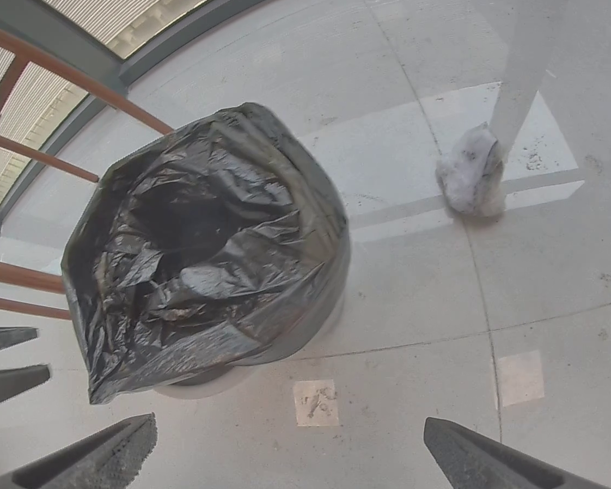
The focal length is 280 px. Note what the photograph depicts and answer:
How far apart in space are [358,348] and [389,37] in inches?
23.34

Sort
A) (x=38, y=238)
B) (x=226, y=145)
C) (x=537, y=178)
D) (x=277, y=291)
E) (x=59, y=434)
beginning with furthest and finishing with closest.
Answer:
(x=38, y=238) → (x=59, y=434) → (x=537, y=178) → (x=226, y=145) → (x=277, y=291)

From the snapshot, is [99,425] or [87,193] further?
[87,193]

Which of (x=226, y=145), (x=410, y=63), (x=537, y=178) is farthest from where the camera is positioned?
(x=410, y=63)

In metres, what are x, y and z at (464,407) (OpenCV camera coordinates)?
(0.218, 0.210, 0.311)

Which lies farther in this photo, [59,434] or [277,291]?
[59,434]

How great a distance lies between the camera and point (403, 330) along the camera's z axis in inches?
14.55

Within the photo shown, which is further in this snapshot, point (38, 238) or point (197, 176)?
point (38, 238)

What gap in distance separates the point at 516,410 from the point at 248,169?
0.429 meters

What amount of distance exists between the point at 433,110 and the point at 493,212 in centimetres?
20.3

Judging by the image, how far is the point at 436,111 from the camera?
434mm

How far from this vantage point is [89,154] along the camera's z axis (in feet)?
2.763

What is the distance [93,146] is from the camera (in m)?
0.844

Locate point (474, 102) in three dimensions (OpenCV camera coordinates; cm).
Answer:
(27.9, -24.2, 41.5)

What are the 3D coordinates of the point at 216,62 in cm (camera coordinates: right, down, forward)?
(-22.9, -49.1, 67.6)

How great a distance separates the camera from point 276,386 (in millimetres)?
410

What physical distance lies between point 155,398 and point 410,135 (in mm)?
699

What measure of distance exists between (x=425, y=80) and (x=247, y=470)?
2.463ft

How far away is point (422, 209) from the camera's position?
1.321 feet

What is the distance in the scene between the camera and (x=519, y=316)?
1.043ft

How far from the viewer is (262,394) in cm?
41.5

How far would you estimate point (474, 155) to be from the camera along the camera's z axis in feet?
1.074

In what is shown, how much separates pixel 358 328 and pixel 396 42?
1.788 ft
